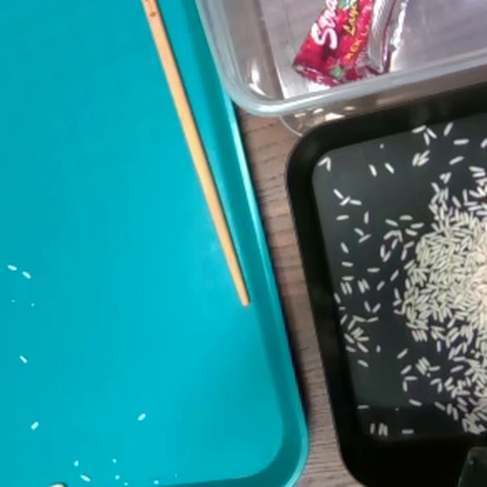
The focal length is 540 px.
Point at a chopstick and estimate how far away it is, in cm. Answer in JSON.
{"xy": [174, 79], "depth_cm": 29.9}
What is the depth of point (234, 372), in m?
0.32
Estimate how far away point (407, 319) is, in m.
0.29
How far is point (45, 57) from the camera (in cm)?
32.0
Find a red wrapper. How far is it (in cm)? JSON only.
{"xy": [337, 60], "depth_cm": 26.3}
